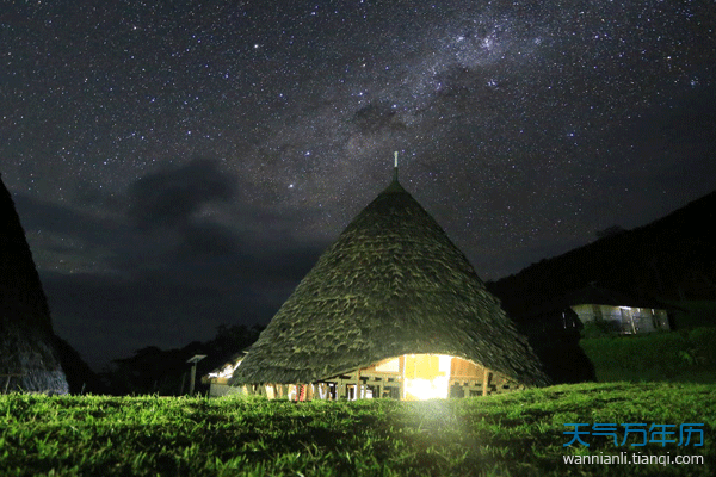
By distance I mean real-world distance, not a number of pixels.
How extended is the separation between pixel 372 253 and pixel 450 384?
4274 millimetres

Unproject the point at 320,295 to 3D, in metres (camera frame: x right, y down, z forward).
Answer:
(-1.06, 1.60, 12.66)

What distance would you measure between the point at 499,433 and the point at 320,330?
6.86m

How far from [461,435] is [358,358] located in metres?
5.49

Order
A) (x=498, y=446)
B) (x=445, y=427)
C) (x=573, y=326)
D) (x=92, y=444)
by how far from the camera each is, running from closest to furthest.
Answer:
(x=92, y=444), (x=498, y=446), (x=445, y=427), (x=573, y=326)

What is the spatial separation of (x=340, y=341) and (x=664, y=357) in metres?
17.9

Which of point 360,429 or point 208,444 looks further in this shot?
point 360,429

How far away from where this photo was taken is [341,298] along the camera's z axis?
1201cm

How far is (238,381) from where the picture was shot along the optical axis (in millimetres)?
11688

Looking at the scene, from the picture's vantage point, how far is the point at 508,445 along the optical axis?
14.6 feet

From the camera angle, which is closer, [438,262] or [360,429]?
[360,429]

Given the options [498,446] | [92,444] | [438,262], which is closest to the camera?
[92,444]

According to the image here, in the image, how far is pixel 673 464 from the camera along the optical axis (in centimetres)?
371

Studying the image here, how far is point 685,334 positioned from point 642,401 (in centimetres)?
1691

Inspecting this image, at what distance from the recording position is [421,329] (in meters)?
10.4

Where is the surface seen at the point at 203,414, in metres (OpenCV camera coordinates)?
(-1.86, 2.12, 5.41)

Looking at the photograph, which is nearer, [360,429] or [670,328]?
[360,429]

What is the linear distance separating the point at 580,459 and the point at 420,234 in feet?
33.9

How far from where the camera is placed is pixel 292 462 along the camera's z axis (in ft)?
11.8

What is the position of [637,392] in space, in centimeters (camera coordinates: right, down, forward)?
(509, 281, 818)

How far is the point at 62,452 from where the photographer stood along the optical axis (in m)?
3.45

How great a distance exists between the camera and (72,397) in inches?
248

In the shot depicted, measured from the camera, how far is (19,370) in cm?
1163
